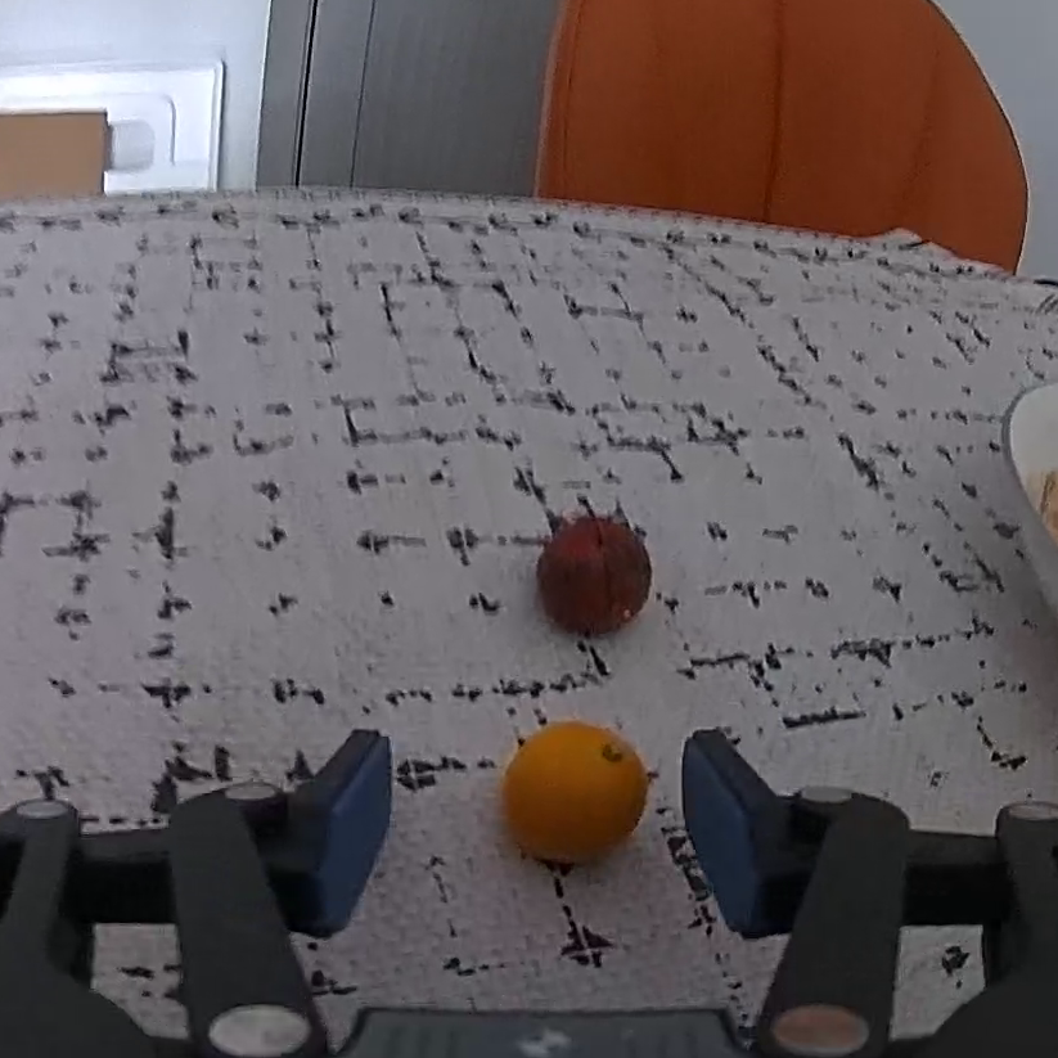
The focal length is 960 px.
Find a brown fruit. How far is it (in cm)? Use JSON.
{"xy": [590, 568], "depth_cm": 20.0}
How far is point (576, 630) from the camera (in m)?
0.206
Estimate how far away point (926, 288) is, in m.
0.442
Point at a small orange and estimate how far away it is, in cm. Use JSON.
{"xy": [576, 778], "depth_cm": 15.7}
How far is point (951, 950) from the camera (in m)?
0.157
